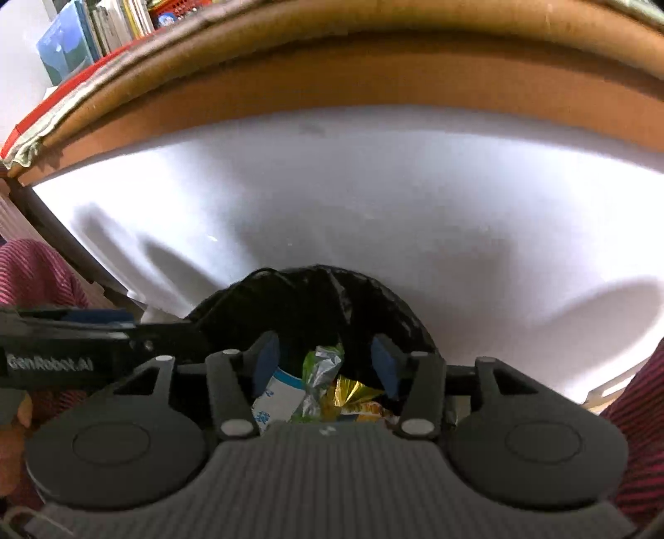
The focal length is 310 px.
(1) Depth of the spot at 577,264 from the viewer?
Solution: 19.9 cm
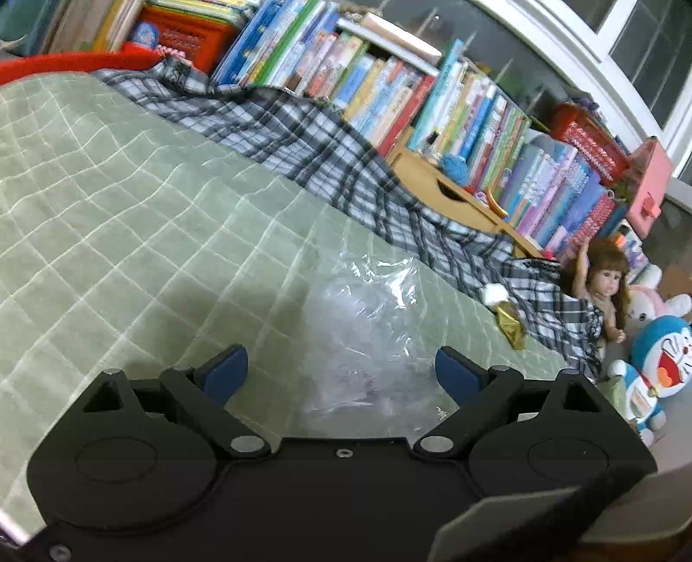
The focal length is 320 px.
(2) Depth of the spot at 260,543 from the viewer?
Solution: 3.5 cm
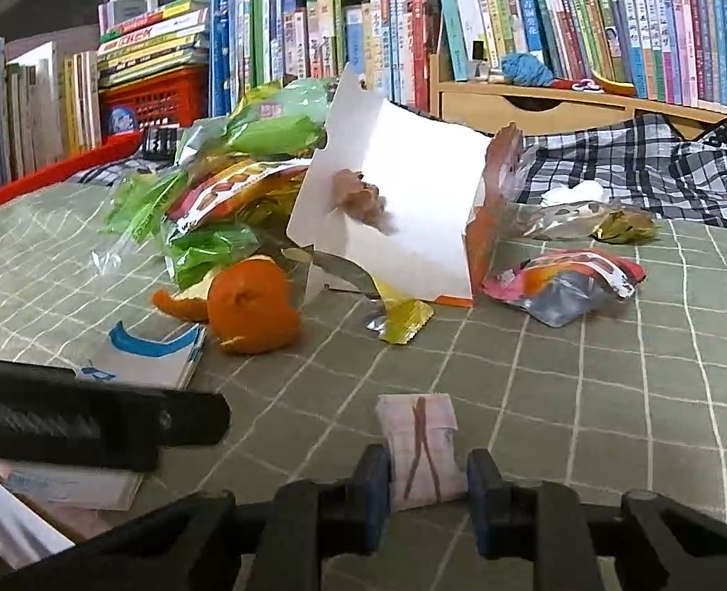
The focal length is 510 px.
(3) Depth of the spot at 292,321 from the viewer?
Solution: 23.7 cm
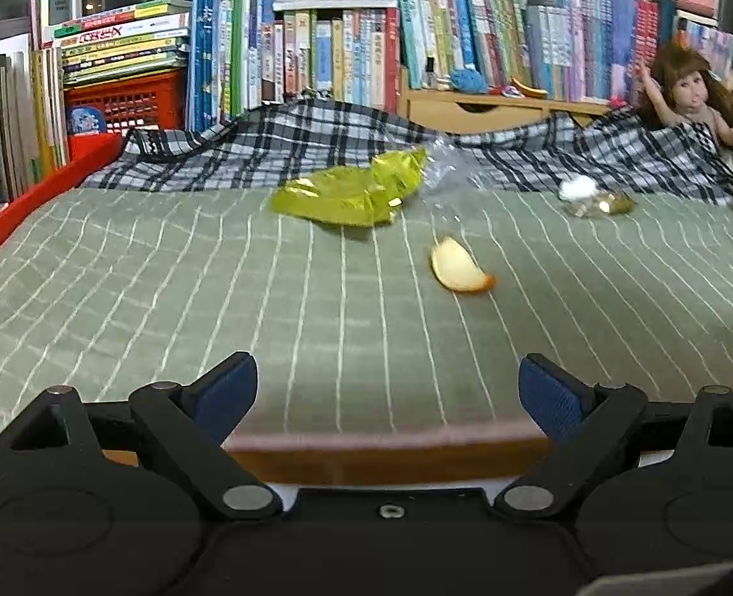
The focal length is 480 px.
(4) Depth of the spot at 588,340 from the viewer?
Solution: 33.2 cm
